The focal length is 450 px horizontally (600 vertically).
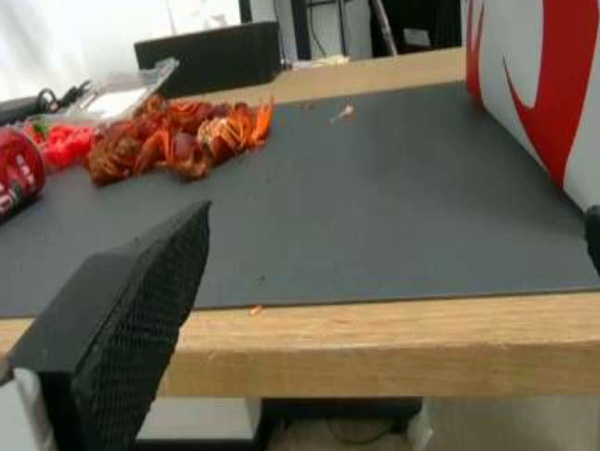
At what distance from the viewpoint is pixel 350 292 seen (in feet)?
0.74

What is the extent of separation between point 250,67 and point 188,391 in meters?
0.61

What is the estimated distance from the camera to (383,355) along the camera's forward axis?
191mm

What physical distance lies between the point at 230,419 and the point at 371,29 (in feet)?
6.29

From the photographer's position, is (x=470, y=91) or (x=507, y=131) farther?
(x=470, y=91)

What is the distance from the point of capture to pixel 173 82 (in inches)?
31.72

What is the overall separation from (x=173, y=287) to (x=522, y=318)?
145 mm

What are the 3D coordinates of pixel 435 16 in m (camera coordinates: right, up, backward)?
(0.733, 0.851, -2.317)

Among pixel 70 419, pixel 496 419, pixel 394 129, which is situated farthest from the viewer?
pixel 496 419

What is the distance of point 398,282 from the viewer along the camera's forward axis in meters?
0.22

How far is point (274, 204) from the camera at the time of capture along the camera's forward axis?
0.34 meters

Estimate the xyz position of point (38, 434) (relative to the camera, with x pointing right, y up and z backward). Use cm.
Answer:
(-3.8, -2.3, -7.2)

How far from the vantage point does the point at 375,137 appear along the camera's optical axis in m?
0.42

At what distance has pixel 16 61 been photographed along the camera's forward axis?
99.9cm

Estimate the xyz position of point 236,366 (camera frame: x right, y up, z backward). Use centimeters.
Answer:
(-2.8, -4.8, -21.5)

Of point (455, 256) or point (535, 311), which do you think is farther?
point (455, 256)

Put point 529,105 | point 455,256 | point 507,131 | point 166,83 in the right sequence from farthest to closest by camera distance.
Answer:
point 166,83
point 507,131
point 529,105
point 455,256

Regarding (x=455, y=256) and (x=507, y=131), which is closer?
(x=455, y=256)

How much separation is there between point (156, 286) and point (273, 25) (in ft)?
2.42

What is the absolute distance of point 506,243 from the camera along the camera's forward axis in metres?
0.23

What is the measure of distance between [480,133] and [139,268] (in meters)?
0.34

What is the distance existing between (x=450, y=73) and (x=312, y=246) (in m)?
0.42

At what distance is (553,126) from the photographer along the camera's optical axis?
24.7cm
